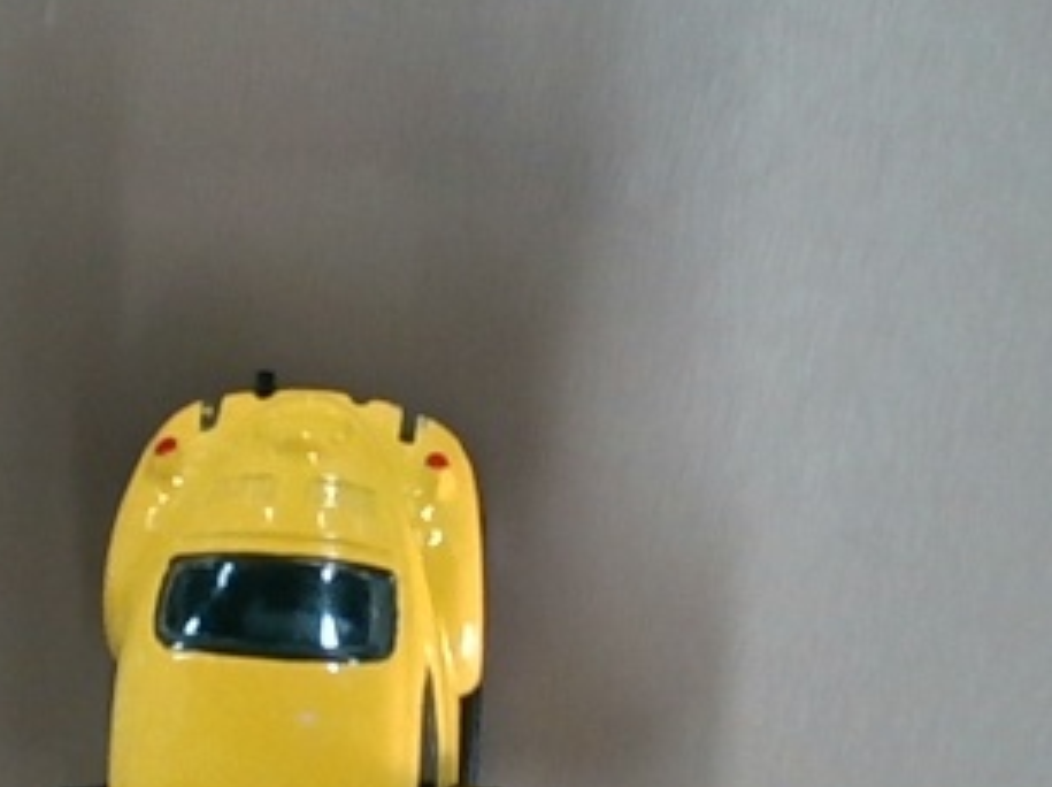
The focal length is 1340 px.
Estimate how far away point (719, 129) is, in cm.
16.3
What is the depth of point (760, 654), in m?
0.17
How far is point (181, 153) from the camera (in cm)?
16.9
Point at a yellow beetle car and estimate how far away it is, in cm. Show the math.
Location: (291, 574)
Opposite edges: (113, 771), (458, 780)
Size in the image = √((458 - 113)² + (780 - 771)²) = 345 px
Physical size ≈ 4.0 cm
Depth = focal length · physical size / size in the image = 1340 · 4.0 / 345 = 15.5 cm
